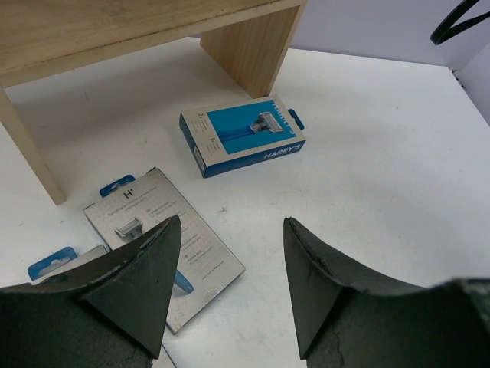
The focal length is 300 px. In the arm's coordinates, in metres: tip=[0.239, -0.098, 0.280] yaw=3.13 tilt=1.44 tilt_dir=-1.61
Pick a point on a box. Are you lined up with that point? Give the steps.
Box: pixel (232, 136)
Going straight down, the gripper lands at: (192, 306)
Error right in the image ≈ 0.038 m
Error up in the image ≈ 0.262 m
Image right, in the arm's axes = (cos(yaw), sin(yaw)) = (cos(3.13), sin(3.13)) = (-1.000, 0.012)
Image up, in the arm's axes = (-sin(yaw), cos(yaw)) = (-0.012, -1.000)
Move = error right · image right + error up · image up = 0.038 · (-1.000, 0.012) + 0.262 · (-0.012, -1.000) = (-0.041, -0.262) m
Target = tip + move = (0.239, -0.098) + (-0.041, -0.262) = (0.198, -0.360) m
Distance to move = √((-0.041)² + (-0.262)²) = 0.265 m
Lined up (within 0.02 m)? 0.265 ≥ 0.02, so no
